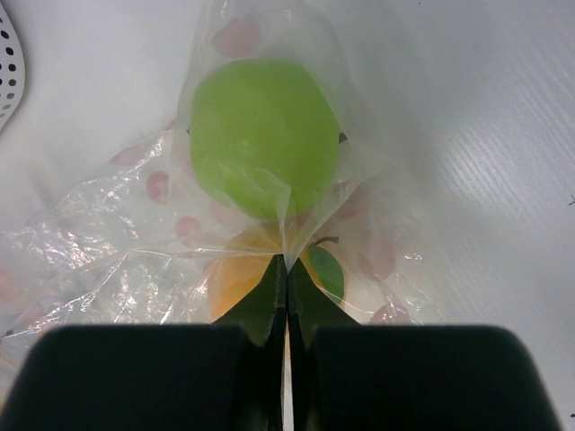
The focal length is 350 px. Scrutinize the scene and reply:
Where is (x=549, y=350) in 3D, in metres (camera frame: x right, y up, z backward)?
(0.150, -0.076, -0.201)

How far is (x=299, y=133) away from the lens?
15.6 cm

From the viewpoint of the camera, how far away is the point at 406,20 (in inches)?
7.15

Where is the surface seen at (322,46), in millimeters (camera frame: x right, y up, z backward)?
(18, 99, -200)

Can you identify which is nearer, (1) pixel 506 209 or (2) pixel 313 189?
(2) pixel 313 189

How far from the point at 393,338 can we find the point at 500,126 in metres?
0.186

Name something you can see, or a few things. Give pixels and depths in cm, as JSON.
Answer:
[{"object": "green apple", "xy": [265, 135], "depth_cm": 15.4}]

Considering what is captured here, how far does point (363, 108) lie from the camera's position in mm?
201

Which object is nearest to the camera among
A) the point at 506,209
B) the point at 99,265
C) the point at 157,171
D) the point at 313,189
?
the point at 313,189

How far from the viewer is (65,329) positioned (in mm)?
34

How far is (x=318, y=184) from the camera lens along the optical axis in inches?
6.42

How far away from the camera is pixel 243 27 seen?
21.3 centimetres

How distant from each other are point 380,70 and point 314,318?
0.158 metres

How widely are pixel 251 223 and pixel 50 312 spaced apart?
12.37 inches

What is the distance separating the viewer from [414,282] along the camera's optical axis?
0.717 ft

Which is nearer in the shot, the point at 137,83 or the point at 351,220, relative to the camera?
the point at 351,220

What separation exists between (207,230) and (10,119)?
21.9 cm

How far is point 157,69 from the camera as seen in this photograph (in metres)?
0.242
